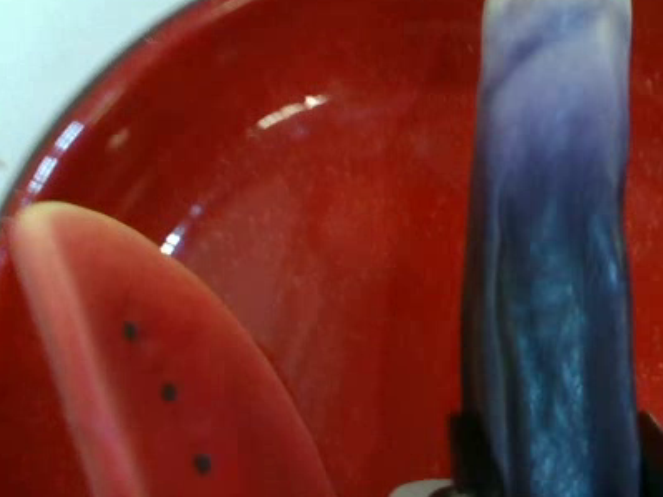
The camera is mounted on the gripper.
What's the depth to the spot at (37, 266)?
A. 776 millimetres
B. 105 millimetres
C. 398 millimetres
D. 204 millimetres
D.
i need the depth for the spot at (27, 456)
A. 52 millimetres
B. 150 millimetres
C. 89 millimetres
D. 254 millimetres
D.
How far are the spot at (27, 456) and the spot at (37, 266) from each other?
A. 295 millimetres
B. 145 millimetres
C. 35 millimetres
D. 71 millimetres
D.
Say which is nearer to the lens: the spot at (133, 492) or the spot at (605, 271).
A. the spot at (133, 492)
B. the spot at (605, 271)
B.
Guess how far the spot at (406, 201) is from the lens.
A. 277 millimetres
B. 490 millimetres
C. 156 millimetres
A.
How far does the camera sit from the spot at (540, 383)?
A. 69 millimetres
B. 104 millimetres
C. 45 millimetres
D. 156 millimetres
D.
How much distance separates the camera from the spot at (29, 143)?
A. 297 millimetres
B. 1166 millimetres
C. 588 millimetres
A.
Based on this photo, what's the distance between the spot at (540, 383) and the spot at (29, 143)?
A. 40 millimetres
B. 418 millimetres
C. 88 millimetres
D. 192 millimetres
D.
